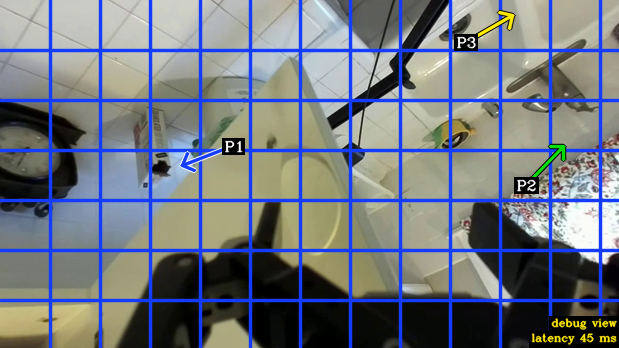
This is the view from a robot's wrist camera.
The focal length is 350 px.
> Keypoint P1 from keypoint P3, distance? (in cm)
About 104.9 cm.
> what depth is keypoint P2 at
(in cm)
About 114.7 cm.
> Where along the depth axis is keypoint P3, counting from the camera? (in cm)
About 102.9 cm.
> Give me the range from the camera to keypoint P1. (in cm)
About 102.3 cm.
